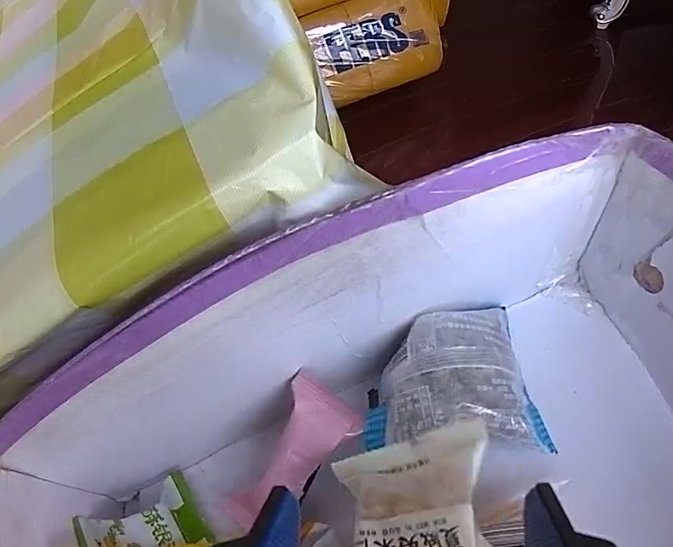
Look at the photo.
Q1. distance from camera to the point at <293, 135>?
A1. 156 mm

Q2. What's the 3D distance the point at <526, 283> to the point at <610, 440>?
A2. 91 mm

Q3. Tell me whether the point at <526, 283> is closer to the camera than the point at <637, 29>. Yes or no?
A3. yes

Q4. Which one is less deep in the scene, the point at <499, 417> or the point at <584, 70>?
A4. the point at <499, 417>

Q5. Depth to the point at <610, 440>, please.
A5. 209 mm

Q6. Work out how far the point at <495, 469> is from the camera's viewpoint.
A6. 212 mm

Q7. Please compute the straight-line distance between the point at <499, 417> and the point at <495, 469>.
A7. 34 mm

